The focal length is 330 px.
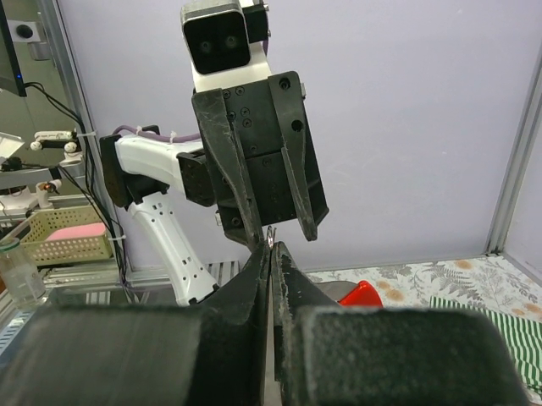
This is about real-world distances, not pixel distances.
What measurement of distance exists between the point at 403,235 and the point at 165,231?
646 millimetres

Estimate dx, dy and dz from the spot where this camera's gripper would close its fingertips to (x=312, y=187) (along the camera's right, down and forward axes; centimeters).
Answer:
(2.8, -3.2, 8.5)

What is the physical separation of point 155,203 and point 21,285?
1.471 ft

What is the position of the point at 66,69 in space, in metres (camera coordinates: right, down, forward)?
(-0.414, -0.274, 0.653)

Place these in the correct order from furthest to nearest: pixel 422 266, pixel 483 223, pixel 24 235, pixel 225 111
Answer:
1. pixel 24 235
2. pixel 483 223
3. pixel 422 266
4. pixel 225 111

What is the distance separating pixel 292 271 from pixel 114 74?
728 mm

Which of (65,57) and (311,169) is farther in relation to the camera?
(65,57)

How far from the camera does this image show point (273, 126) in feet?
0.74

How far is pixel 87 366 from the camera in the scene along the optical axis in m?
0.03

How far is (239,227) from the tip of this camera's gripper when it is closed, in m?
0.09

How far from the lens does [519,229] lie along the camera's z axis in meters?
0.86

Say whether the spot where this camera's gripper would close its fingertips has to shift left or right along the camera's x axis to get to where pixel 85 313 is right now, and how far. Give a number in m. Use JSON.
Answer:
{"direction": "left", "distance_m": 0.019}

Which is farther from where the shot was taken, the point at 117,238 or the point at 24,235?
the point at 24,235

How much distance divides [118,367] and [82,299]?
0.92m

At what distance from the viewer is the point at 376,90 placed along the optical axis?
737 mm

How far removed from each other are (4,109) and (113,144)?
226.3 cm

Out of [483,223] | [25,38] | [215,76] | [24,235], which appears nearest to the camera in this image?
[215,76]

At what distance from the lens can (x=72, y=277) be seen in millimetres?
869

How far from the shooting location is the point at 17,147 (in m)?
0.54

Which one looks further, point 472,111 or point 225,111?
point 472,111

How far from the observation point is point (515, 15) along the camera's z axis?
691mm

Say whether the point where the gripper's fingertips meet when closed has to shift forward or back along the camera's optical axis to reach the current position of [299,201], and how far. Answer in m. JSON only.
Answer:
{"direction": "forward", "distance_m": 0.032}

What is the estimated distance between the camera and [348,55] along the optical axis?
27.57 inches

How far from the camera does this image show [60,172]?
727 mm

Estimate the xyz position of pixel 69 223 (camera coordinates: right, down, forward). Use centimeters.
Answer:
(-69.0, 5.7, 110.5)

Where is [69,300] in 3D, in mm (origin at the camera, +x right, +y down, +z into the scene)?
(-499, 230, 801)

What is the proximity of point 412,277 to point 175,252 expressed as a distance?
58.1cm
